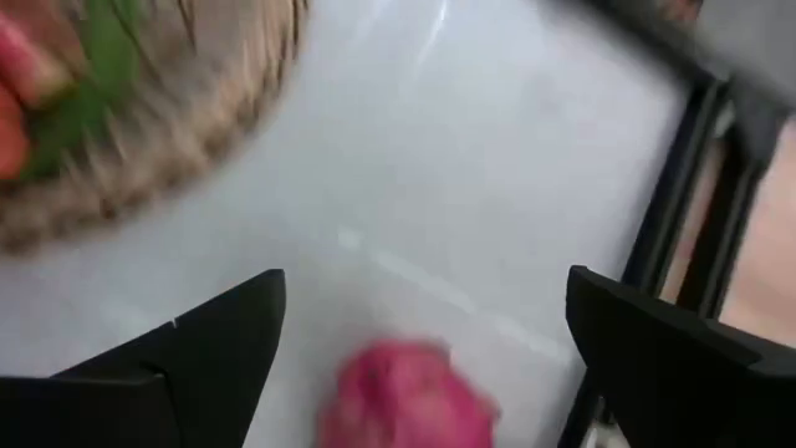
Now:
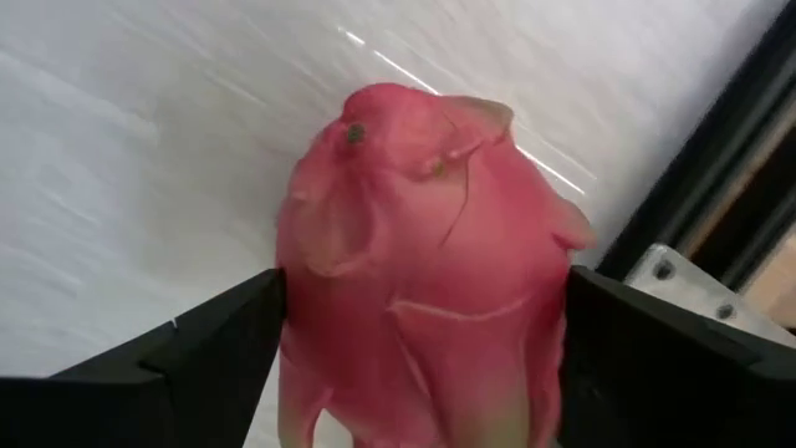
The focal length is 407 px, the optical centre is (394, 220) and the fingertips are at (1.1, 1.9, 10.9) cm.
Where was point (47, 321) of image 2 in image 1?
out of view
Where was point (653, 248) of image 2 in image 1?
[590, 430]
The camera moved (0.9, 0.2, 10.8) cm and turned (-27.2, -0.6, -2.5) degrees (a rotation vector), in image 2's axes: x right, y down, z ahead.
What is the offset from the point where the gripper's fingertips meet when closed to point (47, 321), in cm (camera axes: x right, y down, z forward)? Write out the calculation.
Same point in image 1: out of view, so can't triangulate
Estimated depth ≈ 14.9 cm
Right of the camera ≈ -12.9 cm
Down from the camera ≈ 3.8 cm
Offset = (right, down, depth) - fingertips = (-12.9, 3.8, 14.9) - (1.1, 1.9, 10.9) = (-14.0, 1.9, 4.0) cm
Between the fingers? no
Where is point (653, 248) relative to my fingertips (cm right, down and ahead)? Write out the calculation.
Same point in image 1: (590, 430)
Lens distortion: small
With the camera's turn undone = (590, 430) rotated by (27.2, 0.6, 2.5) degrees = (568, 228)
Shift in x = 568 - 653 = -85 px
Pixels from centre = 568 - 394 = 174 px
Depth = (focal length × move right - pixels from centre × move ahead) / shift = (407 × 0.9 - 174 × 10.8) / (-85) = (366.3 - 1879.2) / (-85) = -1512.9 / (-85) = 17.8 cm
Right of the camera ≈ 11.5 cm
Down from the camera ≈ 1.2 cm
Offset = (right, down, depth) - fingertips = (11.5, 1.2, 17.8) - (1.1, 1.9, 10.9) = (10.4, -0.7, 6.9) cm
Between the fingers? no
